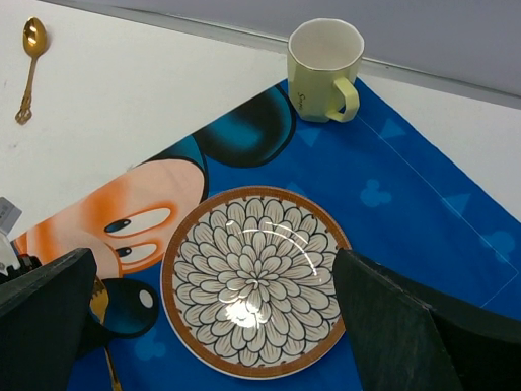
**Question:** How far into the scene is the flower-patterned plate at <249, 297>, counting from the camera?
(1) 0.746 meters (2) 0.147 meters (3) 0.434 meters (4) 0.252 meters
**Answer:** 3

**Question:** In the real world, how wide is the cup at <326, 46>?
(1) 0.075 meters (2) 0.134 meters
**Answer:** 1

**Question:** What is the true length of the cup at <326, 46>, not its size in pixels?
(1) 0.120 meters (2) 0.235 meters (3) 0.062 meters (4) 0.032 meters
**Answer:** 1

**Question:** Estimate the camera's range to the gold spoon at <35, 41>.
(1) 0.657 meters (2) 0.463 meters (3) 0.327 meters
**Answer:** 1

